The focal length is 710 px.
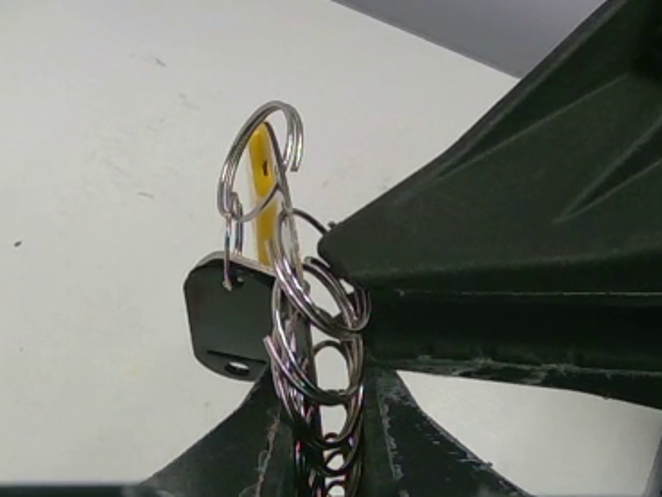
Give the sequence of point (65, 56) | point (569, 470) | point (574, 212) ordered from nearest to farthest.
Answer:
point (574, 212), point (569, 470), point (65, 56)

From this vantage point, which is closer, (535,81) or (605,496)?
(535,81)

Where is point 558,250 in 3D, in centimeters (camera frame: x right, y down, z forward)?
(3.3, 0.0, 10.2)

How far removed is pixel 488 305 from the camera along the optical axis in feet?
0.389

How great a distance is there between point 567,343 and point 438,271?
2.6cm

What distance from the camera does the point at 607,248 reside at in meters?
0.100

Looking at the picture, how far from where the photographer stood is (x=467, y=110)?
628 millimetres

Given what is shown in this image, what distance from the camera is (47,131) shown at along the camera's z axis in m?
0.585

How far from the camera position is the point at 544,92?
12.3 cm

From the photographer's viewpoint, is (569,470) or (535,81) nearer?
(535,81)

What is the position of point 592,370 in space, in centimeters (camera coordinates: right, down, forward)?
(4.2, 1.9, 11.0)

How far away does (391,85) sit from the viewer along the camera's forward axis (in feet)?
2.102

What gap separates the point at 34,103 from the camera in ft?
1.977

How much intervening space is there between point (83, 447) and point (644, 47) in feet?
1.339

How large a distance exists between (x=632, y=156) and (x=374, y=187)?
18.29 inches

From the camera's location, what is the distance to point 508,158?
119mm

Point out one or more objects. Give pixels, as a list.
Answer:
- yellow plastic tag [255, 164]
- keyring [313, 327]

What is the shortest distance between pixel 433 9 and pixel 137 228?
38.7 cm
